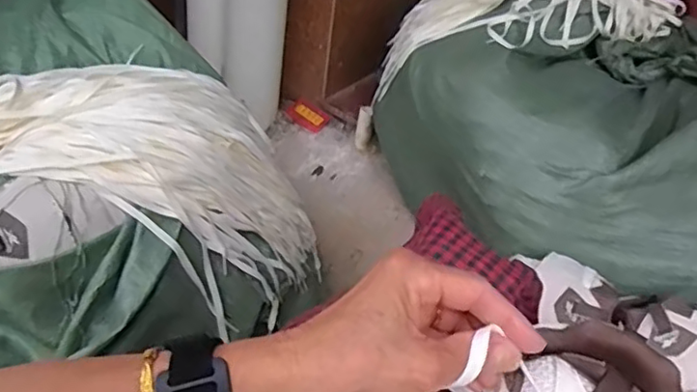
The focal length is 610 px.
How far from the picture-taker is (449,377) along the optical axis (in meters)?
0.319

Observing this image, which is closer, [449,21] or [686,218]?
[686,218]

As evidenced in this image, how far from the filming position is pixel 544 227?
75.9cm

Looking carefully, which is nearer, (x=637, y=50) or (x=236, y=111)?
(x=236, y=111)

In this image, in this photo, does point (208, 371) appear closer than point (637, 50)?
Yes

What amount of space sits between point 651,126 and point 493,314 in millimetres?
564

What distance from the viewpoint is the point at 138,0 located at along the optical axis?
32.59 inches

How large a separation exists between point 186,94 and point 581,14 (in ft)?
1.916

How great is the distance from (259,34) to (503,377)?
87.3cm

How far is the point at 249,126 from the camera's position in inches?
32.11

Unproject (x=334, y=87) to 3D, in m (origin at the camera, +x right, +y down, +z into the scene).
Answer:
(-0.028, -0.216, 1.207)

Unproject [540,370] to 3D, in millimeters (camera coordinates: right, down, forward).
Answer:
(108, 98, 356)

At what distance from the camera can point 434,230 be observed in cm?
44.4

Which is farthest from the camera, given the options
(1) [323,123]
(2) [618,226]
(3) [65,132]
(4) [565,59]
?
(1) [323,123]

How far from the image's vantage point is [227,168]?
0.688 m

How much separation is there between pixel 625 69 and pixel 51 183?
75.8 cm

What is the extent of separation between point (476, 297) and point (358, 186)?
761 mm

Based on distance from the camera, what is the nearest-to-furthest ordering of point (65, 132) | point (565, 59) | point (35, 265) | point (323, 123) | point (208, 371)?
point (208, 371) → point (35, 265) → point (65, 132) → point (565, 59) → point (323, 123)

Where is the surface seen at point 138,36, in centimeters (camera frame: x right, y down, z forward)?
(-27.9, -21.2, 79.5)

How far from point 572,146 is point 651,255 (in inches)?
6.11

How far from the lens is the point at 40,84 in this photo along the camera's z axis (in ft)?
2.147

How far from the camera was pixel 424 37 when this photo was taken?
940 millimetres

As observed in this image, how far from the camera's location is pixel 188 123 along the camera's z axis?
67.6cm
